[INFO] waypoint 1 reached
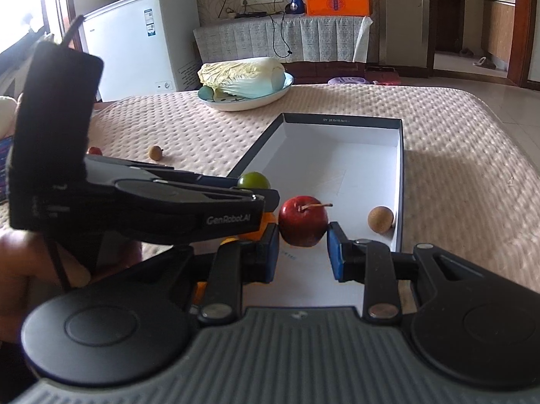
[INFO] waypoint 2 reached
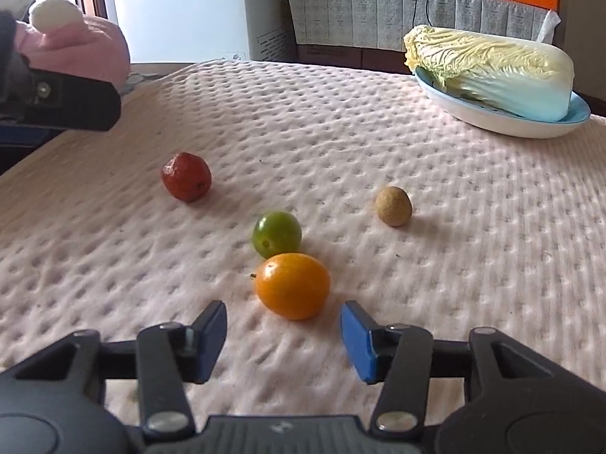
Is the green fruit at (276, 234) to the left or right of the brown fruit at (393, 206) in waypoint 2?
left

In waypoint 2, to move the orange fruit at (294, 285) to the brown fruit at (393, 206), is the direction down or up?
up

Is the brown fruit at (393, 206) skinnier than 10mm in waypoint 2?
no

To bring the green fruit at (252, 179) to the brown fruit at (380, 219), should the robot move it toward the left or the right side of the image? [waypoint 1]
right

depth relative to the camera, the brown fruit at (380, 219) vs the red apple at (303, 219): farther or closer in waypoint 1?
farther

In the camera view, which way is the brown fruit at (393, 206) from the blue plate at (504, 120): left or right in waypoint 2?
left

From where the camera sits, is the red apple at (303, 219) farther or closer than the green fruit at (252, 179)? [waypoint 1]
closer

